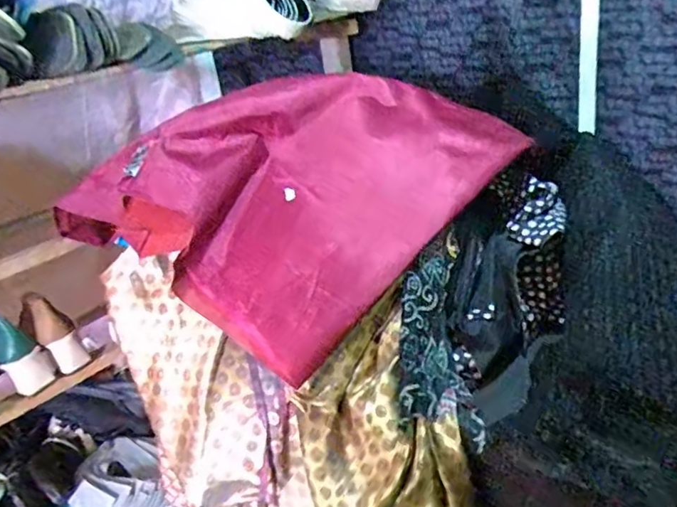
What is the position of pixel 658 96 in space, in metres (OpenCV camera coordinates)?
(0.557, -0.273, 0.928)

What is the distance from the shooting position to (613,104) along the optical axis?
97.2 cm

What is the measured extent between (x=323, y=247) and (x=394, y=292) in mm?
113

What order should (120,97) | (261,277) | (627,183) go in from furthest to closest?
(120,97), (627,183), (261,277)

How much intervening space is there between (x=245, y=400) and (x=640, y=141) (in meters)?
0.83

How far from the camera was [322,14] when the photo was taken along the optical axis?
1108 millimetres

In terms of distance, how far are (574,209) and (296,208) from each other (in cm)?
61.9

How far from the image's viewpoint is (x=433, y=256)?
2.288ft

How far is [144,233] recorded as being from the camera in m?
0.65

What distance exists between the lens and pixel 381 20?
3.781 feet

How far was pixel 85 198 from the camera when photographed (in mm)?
760

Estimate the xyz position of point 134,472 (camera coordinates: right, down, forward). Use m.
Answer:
(-0.355, 0.381, 0.930)

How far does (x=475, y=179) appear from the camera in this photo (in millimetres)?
731

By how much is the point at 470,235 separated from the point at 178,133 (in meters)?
0.43

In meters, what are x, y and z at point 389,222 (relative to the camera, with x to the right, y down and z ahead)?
(0.068, -0.041, 0.714)

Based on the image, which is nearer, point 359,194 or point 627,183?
point 359,194

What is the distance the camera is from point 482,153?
2.471ft

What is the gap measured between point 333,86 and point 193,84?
0.69 m

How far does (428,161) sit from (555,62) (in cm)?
42.3

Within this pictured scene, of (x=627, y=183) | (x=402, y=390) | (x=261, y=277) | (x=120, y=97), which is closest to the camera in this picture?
(x=402, y=390)

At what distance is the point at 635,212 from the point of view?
1.02 metres

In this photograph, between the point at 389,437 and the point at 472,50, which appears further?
the point at 472,50

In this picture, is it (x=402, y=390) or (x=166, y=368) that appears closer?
(x=402, y=390)
